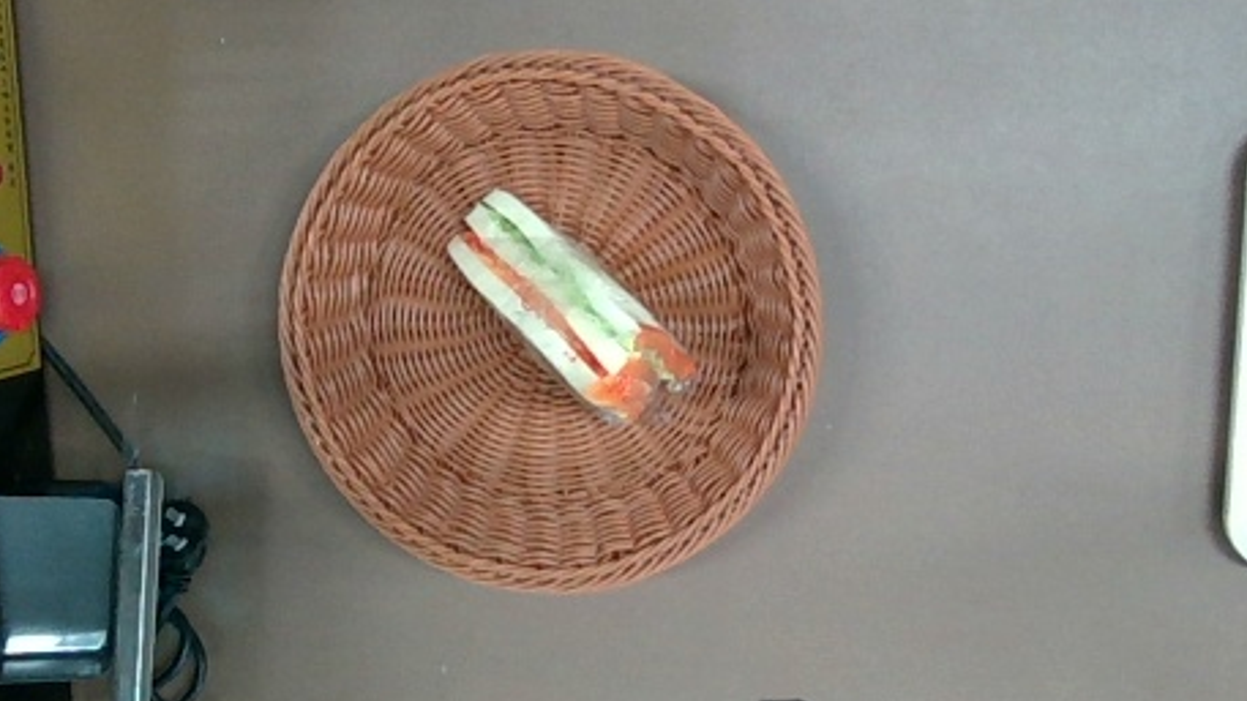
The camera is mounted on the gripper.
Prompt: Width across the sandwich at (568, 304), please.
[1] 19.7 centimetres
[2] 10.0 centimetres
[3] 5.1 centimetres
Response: 3

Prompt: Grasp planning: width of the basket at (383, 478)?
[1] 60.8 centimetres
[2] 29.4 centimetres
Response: 2

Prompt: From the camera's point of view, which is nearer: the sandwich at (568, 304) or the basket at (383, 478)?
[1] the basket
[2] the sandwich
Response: 2

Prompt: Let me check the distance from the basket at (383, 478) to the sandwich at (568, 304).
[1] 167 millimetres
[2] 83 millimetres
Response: 1

